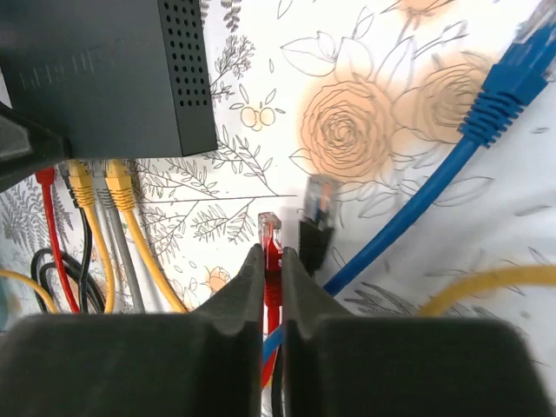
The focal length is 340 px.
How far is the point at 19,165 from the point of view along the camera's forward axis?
19.0 cm

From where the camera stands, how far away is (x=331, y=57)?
13.3 centimetres

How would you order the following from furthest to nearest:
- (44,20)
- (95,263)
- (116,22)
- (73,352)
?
(95,263), (44,20), (116,22), (73,352)

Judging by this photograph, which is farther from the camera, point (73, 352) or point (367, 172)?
point (367, 172)

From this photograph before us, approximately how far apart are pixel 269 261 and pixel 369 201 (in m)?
0.05

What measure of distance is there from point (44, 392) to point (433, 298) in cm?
13.8

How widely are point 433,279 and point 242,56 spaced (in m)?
0.13

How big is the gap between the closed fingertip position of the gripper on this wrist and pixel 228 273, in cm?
5.7

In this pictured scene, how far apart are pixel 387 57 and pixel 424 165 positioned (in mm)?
41

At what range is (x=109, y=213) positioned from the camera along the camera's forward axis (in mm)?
218

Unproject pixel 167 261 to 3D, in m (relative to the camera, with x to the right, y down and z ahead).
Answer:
(-0.073, 0.032, 0.225)

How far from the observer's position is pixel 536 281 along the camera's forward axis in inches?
4.60

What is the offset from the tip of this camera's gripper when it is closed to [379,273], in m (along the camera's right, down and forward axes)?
(0.045, 0.007, -0.002)

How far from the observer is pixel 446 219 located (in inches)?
5.00

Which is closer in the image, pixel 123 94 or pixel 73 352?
pixel 73 352

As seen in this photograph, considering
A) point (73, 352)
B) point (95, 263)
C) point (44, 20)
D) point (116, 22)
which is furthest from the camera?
point (95, 263)

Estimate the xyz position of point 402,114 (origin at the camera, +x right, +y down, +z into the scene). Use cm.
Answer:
(4.6, -3.6, 12.5)

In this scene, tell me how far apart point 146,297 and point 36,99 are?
0.15 metres

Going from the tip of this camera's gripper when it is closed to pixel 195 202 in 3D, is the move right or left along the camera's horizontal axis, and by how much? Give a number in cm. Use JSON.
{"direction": "left", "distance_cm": 4.6}

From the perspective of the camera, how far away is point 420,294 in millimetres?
140

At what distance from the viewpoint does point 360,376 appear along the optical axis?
38mm

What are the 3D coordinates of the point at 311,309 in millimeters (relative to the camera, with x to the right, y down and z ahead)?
(8, 24, 85)

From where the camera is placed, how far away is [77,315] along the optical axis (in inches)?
1.36

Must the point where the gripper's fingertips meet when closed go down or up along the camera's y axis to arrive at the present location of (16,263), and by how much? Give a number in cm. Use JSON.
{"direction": "down", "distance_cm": 3.8}

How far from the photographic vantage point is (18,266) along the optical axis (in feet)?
1.23

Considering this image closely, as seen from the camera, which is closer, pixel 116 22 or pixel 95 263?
pixel 116 22

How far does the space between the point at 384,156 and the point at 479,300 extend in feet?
0.21
